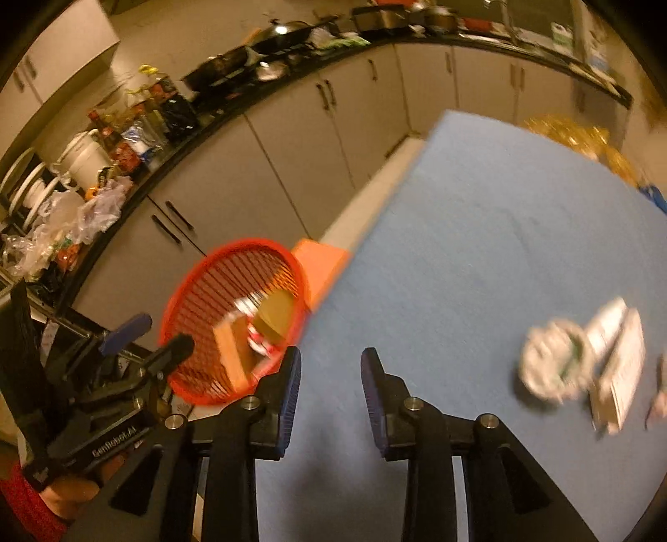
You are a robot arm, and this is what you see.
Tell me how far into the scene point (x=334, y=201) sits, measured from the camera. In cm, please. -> 122.6 centimetres.
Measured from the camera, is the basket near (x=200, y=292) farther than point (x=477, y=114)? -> Nope.
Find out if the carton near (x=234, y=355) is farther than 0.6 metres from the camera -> Nope.
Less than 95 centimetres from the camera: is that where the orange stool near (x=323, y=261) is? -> Yep.
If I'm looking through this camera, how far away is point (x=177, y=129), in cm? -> 55.7 centimetres.
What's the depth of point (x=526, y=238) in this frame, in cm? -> 21.4 centimetres.
